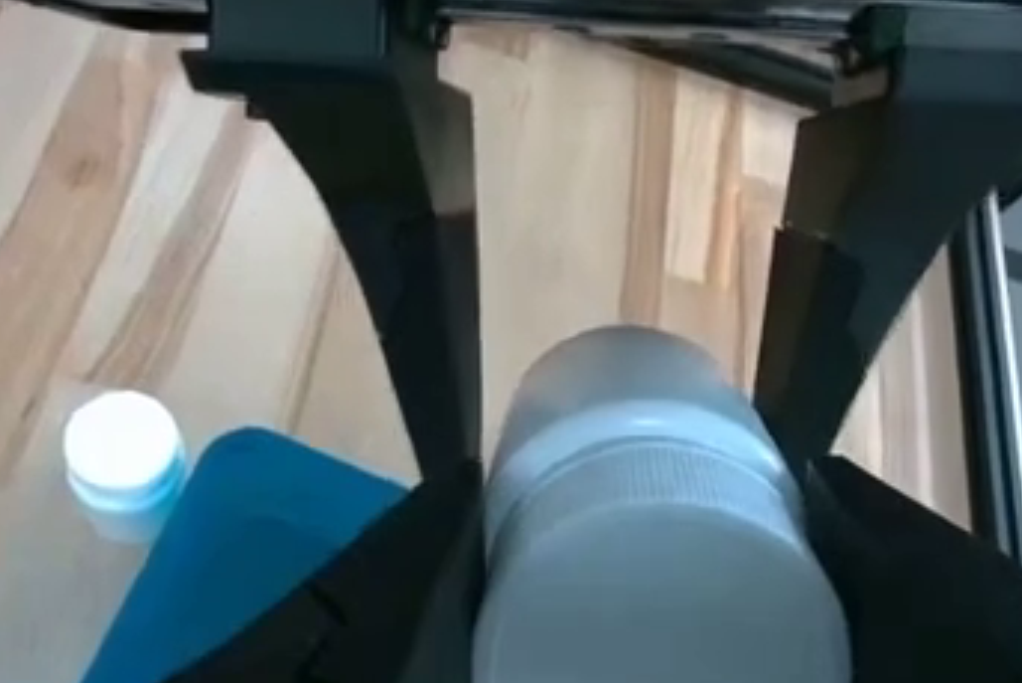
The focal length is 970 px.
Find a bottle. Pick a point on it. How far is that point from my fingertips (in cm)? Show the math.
Where the fingertips would meet: pixel (666, 509), depth ≈ 10.9 cm
Bottle: pixel (659, 645), depth ≈ 9.0 cm
Forward = object depth - fingertip depth = 9.0 - 10.9 = -1.9 cm
Right of the fingertips ≈ -0.2 cm
Down from the fingertips ≈ 0.9 cm
Total distance = √(forward² + right² + down²) = √((-1.9)² + (-0.2)² + 0.9²) = 2.1 cm
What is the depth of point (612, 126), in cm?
56.2
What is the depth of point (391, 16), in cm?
13.3
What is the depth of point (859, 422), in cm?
52.7
